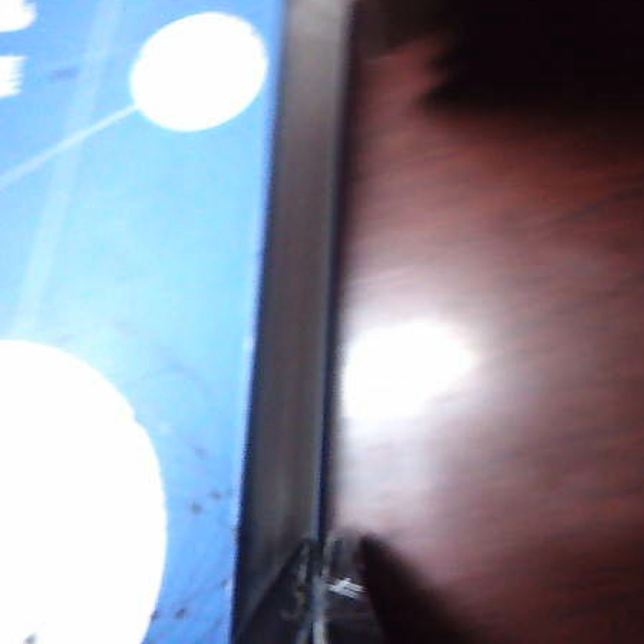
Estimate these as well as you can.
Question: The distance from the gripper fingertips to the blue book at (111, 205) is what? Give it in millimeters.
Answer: 68

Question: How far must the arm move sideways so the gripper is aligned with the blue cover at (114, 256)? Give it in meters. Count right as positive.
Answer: -0.036

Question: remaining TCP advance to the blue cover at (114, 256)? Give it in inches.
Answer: 1.4

